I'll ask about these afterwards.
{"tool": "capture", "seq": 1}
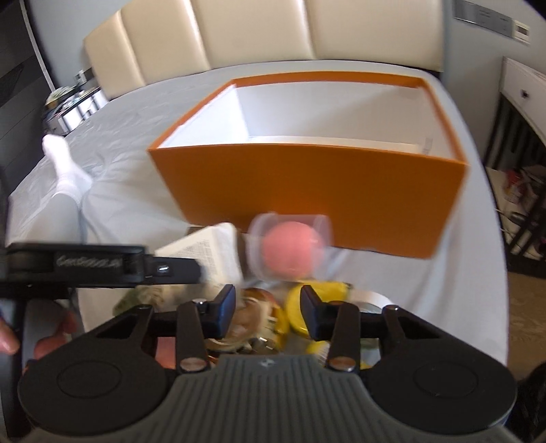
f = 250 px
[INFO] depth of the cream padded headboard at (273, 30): 70.0 cm.
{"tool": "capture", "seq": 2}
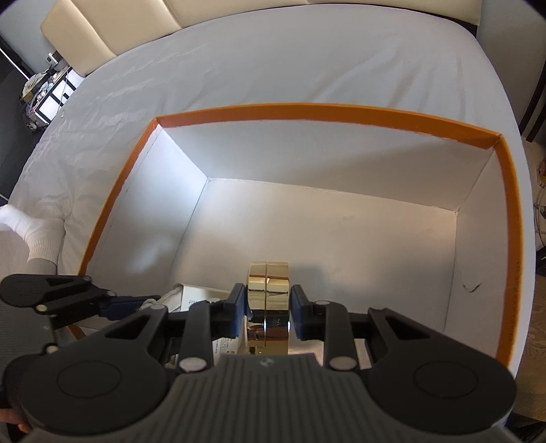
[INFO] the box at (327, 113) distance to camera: 15.3 cm.
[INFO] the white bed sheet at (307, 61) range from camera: 34.3 cm.
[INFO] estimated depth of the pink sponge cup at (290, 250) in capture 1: 20.2 cm.
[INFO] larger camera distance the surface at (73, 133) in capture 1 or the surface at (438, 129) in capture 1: The surface at (73, 133) in capture 1.
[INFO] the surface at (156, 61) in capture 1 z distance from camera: 97.5 cm.
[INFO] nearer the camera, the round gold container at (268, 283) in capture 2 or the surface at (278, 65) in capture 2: The round gold container at (268, 283) in capture 2.
